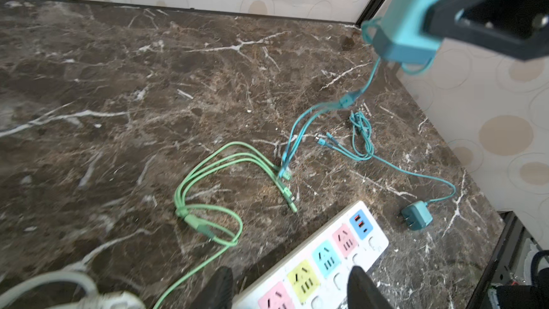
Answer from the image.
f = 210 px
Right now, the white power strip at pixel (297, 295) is one hundred eighty-two millimetres from the gripper tips.
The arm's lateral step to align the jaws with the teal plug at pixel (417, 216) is two hundred thirty-seven millimetres right.
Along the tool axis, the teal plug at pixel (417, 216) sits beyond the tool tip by two hundred forty-two millimetres.
